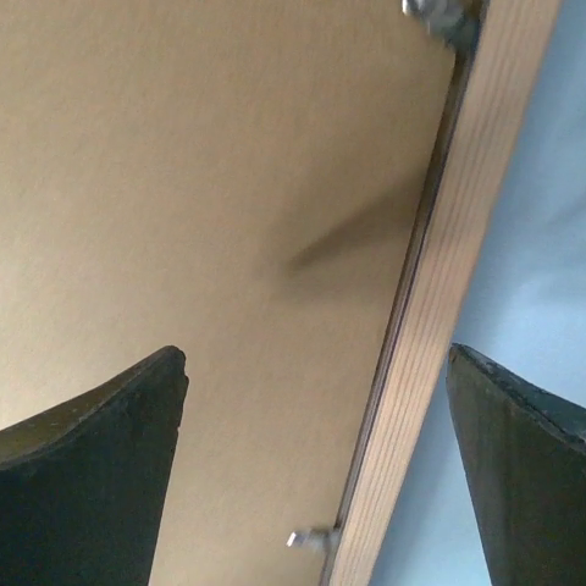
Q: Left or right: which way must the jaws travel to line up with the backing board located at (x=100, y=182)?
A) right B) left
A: B
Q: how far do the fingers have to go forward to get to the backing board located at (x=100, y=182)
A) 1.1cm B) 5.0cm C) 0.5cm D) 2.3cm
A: B
